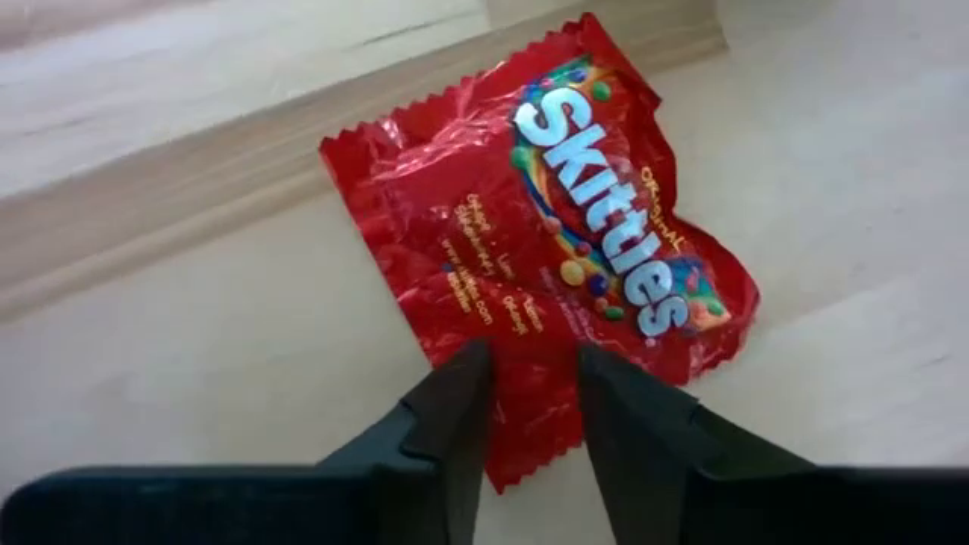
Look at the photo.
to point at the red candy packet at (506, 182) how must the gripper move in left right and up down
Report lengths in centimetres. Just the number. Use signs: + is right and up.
-0.7, 4.1
